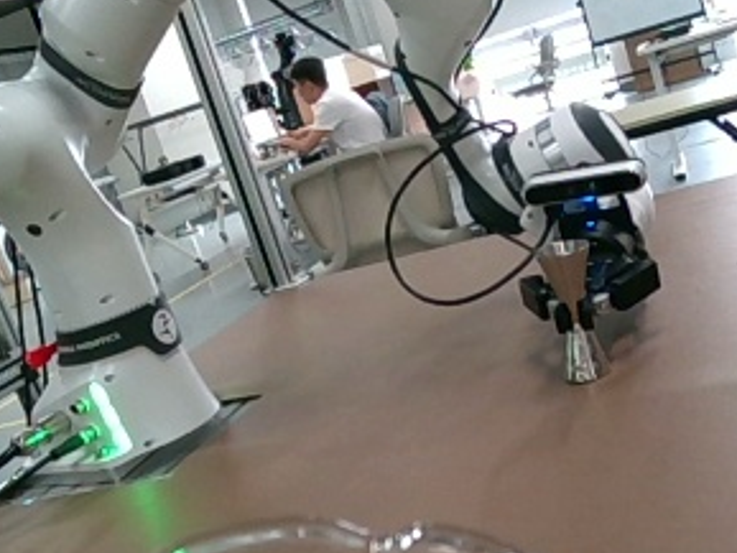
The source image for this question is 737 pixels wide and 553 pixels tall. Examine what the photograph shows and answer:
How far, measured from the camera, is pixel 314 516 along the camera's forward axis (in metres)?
0.756

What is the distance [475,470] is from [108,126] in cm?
52.9

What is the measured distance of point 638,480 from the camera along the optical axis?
63.8 cm

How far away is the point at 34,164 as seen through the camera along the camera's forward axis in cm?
93.0

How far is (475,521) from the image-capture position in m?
0.659

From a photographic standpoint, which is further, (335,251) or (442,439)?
(335,251)

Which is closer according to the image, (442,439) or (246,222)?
(442,439)

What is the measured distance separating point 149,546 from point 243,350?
57.2cm

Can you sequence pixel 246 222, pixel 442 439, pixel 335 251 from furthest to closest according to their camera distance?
pixel 335 251 → pixel 246 222 → pixel 442 439

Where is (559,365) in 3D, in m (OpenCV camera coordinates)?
(0.177, 0.082, 0.900)

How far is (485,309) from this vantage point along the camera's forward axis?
46.04 inches

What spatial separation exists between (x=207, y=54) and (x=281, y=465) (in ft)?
3.145

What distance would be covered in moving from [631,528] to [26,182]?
633 millimetres

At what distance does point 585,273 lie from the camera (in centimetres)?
83.6

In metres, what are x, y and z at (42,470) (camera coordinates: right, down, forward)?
(-0.336, 0.201, 1.040)

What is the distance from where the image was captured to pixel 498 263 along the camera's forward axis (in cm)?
136.5

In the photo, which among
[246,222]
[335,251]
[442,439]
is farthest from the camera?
[335,251]

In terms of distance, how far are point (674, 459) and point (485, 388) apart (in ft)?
0.898

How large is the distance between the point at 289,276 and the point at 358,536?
5.215 ft

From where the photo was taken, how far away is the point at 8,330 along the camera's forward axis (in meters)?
2.000

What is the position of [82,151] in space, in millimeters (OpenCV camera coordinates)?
(-275, -121, 982)

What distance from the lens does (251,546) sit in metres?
0.145
